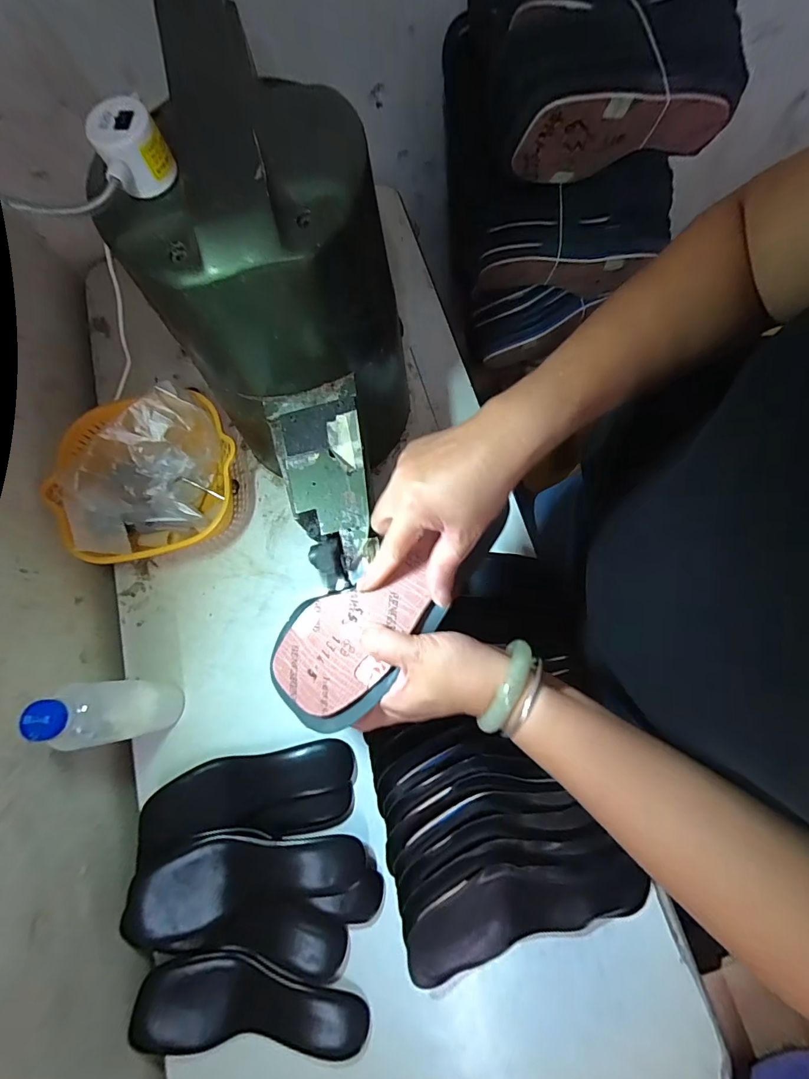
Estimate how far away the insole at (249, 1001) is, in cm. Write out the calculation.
Edges: (133, 1005), (369, 1011)
Physical size ≈ 22.5 cm
Size in the image = sqrt((369 - 133)^2 + (1011 - 1005)^2) = 236 px
Focal length ≈ 440 px
Distance from the camera = focal length * physical size / size in the image = 440 * 22.5 / 236 = 41.9 cm
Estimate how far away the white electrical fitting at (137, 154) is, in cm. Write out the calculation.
Edges: (104, 100), (158, 197)
Physical size ≈ 6.9 cm
Size in the image = sqrt((158 - 104)^2 + (197 - 100)^2) = 111 px
Distance from the camera = focal length * physical size / size in the image = 440 * 6.9 / 111 = 27.4 cm
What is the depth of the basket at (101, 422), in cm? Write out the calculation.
Edges: (41, 486), (234, 486)
Physical size ≈ 23.5 cm
Size in the image = 234 - 41 = 193 px
Distance from the camera = focal length * physical size / size in the image = 440 * 23.5 / 193 = 53.6 cm
